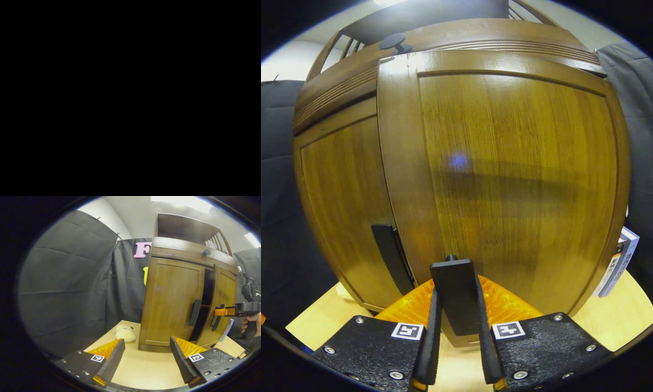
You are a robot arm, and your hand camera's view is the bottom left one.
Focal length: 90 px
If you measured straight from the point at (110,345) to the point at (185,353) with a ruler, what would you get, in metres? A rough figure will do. 0.10 m
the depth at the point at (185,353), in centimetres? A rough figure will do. 6 cm
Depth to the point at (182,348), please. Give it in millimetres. 73 mm
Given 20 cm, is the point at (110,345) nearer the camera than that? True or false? true
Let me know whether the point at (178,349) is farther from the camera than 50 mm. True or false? true
